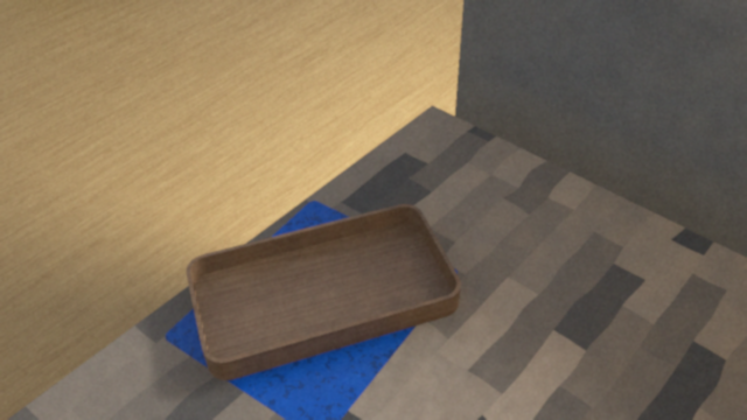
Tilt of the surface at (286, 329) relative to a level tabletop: 0 degrees
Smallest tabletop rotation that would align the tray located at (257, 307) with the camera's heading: 72 degrees
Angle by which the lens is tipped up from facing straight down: 46 degrees
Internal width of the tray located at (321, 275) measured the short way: 6.6 inches
